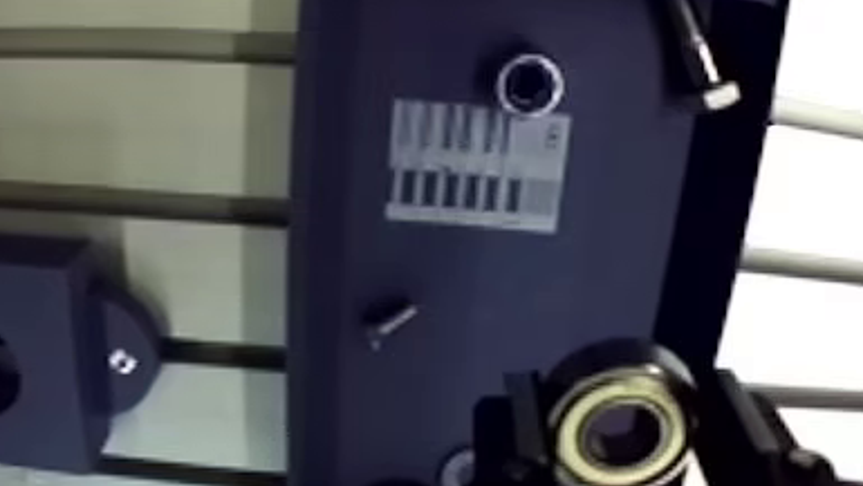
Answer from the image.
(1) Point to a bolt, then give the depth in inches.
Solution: (696,54), 8.7 inches
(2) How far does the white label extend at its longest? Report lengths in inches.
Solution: I make the white label about 2.0 inches.
